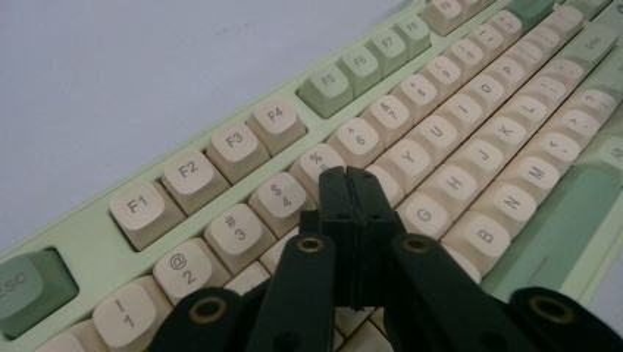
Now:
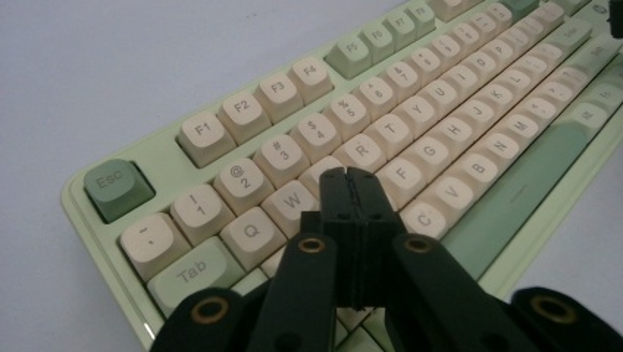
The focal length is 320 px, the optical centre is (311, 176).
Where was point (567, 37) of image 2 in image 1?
[589, 49]
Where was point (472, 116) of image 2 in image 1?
[476, 163]
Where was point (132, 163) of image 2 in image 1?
[51, 249]
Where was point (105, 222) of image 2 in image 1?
[10, 338]
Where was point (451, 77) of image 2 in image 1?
[450, 110]
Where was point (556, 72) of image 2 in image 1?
[576, 96]
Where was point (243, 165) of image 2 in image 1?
[186, 252]
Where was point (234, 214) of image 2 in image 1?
hidden
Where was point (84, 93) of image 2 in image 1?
[23, 137]
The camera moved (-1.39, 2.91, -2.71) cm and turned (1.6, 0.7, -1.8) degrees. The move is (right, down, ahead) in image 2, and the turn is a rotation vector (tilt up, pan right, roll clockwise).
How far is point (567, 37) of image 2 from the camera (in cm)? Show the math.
Match in image 1: (589, 49)
Lens distortion: small
With the camera's turn undone = (589, 49) rotated by (-1.6, -0.7, 1.8) degrees = (583, 69)
Parallax in y = 69 - 37 = 32 px
Pixels from centre = 69 - 176 = -107 px
Depth = (focal length * move down - pixels from centre * move ahead) / parallax = (320 * 2.91 - (-107) * (-2.71)) / 32 = (931.2 - 289.97) / 32 = 641.23 / 32 = 20.0 cm
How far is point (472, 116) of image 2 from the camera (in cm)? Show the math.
Match in image 1: (476, 163)
Lens distortion: small
With the camera's turn undone = (476, 163) rotated by (-1.6, -0.7, 1.8) degrees = (471, 177)
Parallax in y = 177 - 116 = 61 px
Pixels from centre = 177 - 176 = 1 px
Depth = (focal length * move down - pixels from centre * move ahead) / parallax = (320 * 2.91 - 1 * (-2.71)) / 61 = (931.2 - (-2.71)) / 61 = 933.91 / 61 = 15.3 cm
